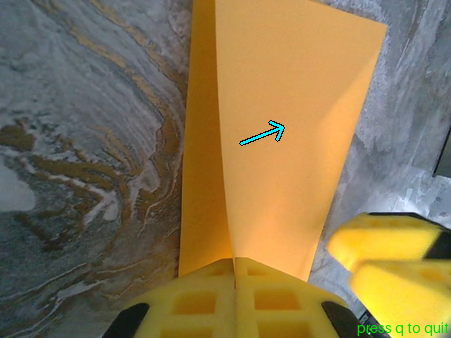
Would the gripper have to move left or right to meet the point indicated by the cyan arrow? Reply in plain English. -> It's right for the point indicated by the cyan arrow.
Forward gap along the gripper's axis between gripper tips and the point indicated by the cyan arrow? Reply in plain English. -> Estimated 29 mm.
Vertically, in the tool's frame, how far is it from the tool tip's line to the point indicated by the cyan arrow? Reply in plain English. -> A correction of 42 mm up.
